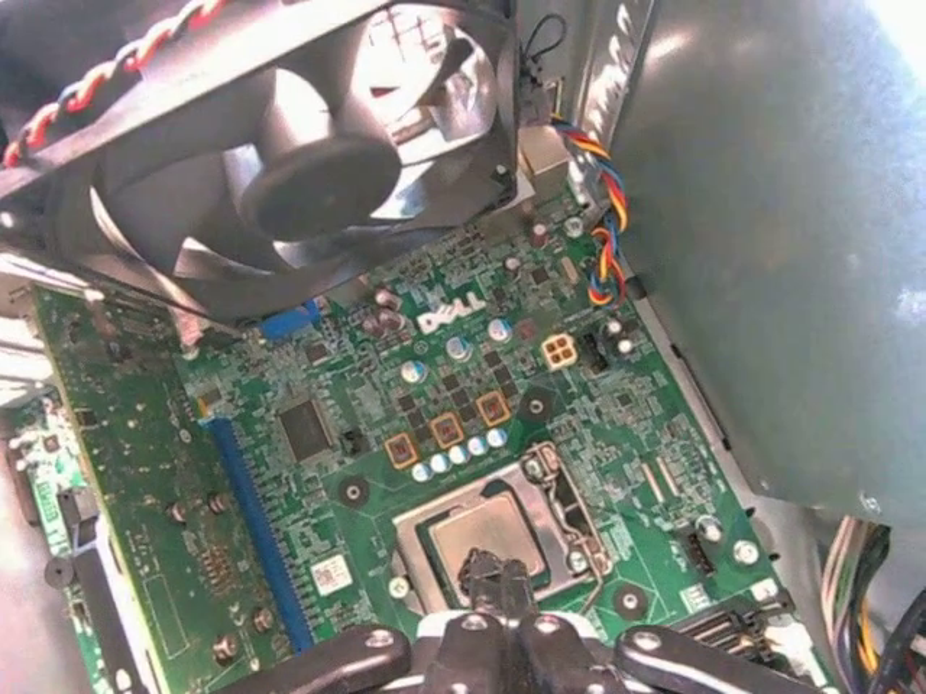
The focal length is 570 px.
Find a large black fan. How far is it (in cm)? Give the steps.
Position in the image: (291, 161)
Edge pixels: (104, 274), (516, 65)
Apparent size = sqrt((516 - 104)**2 + (274 - 65)**2) = 462 px
Real size ~ 9.4 cm
Depth = focal length * real size / apparent size = 570 * 9.4 / 462 = 11.6 cm
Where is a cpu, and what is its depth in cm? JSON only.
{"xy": [485, 537], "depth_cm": 20.5}
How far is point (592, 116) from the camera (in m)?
0.194
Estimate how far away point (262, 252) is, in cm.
15.3
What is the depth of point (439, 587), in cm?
20.4
